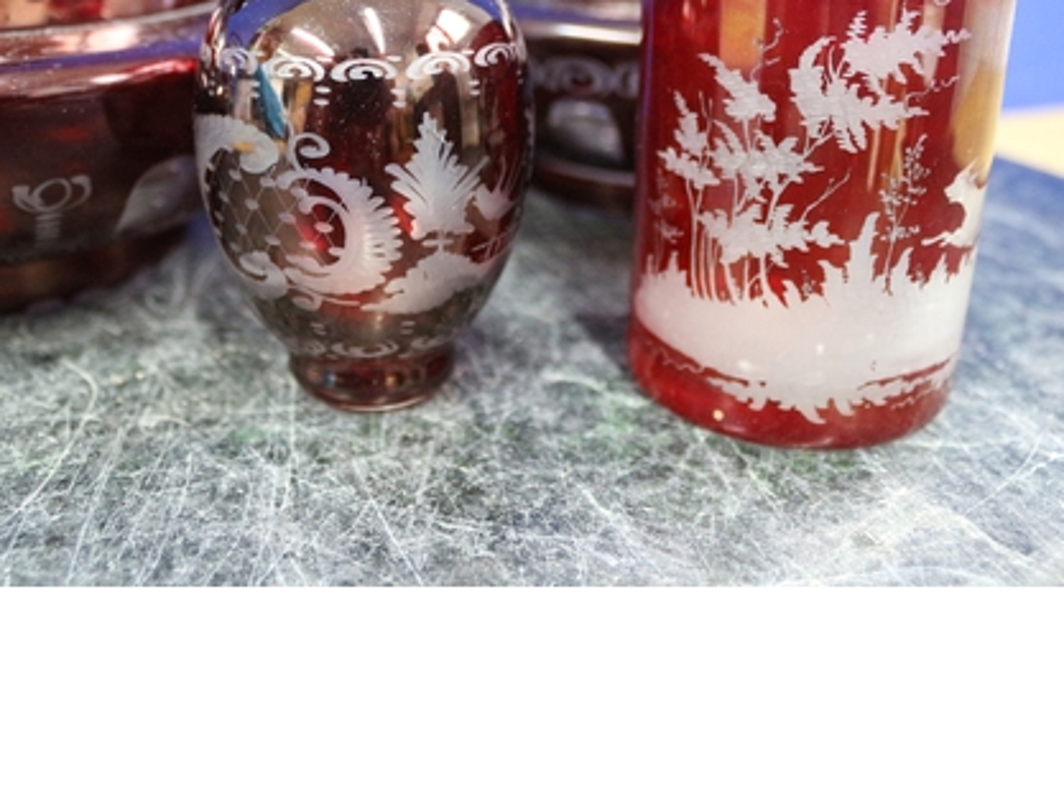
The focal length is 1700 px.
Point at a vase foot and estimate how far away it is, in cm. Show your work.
Position in the image: (373, 381)
Endpoints: (299, 383), (447, 376)
Size in pixels = sqrt((447 - 299)^2 + (383 - 376)^2) = 148 px
Physical size: about 3.0 cm
Depth = focal length * physical size / size in pixels = 1700 * 3.0 / 148 = 34.5 cm
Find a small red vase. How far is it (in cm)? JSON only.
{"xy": [363, 131], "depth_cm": 30.7}
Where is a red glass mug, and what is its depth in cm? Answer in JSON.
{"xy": [815, 174], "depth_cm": 31.6}
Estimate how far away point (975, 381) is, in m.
0.363
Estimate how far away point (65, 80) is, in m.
0.331
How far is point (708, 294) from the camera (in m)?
0.331
